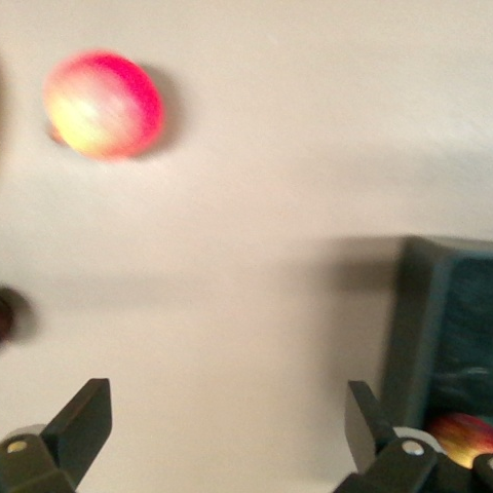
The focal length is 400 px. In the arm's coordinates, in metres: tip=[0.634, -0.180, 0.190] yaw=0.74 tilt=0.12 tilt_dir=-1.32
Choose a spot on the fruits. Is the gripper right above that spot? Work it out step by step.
Fruits: at (471, 439)
Where the gripper would land: (253, 279)
Gap right in the picture ≈ 0.180 m
Gap up in the picture ≈ -0.122 m
Picture right, in the arm's axes = (cos(yaw), sin(yaw)) = (cos(0.74), sin(0.74)) = (0.738, 0.674)
Picture up, in the arm's axes = (-sin(yaw), cos(yaw)) = (-0.674, 0.738)
Move = gap right × picture right + gap up × picture up = 0.180 × (0.738, 0.674) + (-0.122) × (-0.674, 0.738) = (0.215, 0.031) m
Goal = tip + move = (0.634, -0.180) + (0.215, 0.031) = (0.849, -0.149) m
Length of the move = √(0.215² + 0.031²) = 0.217 m
Lined up (within 0.02 m)? 0.217 ≥ 0.02, so no
